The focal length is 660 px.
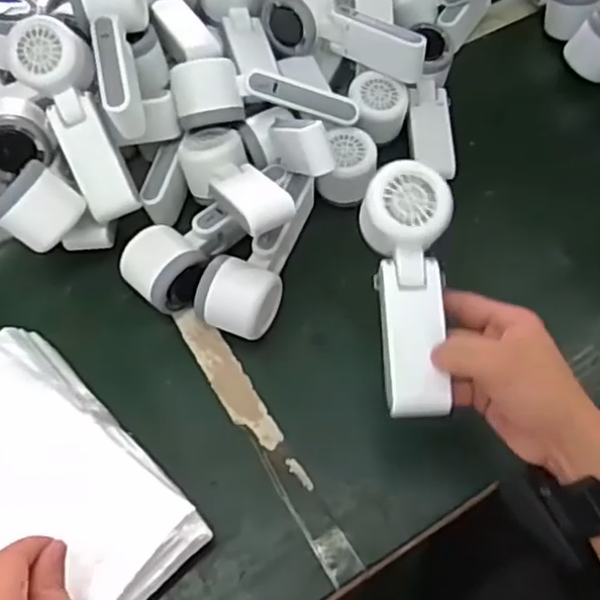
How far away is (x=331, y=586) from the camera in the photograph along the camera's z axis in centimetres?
45.9

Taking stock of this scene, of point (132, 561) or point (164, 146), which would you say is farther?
point (164, 146)

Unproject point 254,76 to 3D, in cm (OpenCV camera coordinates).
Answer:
(-3.7, -19.3, 57.9)

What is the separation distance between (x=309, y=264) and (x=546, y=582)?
370 millimetres

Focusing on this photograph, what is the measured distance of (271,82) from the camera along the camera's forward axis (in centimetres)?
57.6

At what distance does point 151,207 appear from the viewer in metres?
0.59

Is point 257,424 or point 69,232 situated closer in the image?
point 257,424

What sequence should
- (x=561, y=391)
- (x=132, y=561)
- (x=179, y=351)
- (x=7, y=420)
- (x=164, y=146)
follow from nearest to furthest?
(x=561, y=391), (x=132, y=561), (x=7, y=420), (x=179, y=351), (x=164, y=146)

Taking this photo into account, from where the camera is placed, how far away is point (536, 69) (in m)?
0.74

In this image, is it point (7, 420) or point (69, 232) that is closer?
point (7, 420)

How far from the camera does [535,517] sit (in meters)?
0.44

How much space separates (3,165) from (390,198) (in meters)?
0.34

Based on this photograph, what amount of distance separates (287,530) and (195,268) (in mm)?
215

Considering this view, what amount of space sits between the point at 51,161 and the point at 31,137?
2.8 centimetres

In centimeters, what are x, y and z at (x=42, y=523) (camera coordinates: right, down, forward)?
(-16.5, 14.6, 44.9)

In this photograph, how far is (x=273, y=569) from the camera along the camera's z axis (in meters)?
0.47

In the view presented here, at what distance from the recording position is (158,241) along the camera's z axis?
562 millimetres

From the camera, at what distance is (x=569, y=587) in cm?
59.3

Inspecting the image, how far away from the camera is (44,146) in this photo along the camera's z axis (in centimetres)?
59.2

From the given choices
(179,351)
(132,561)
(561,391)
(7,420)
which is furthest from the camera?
(179,351)

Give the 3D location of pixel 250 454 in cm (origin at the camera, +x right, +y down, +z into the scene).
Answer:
(-3.6, 11.8, 51.3)

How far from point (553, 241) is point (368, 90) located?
223mm

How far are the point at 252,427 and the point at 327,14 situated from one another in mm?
388
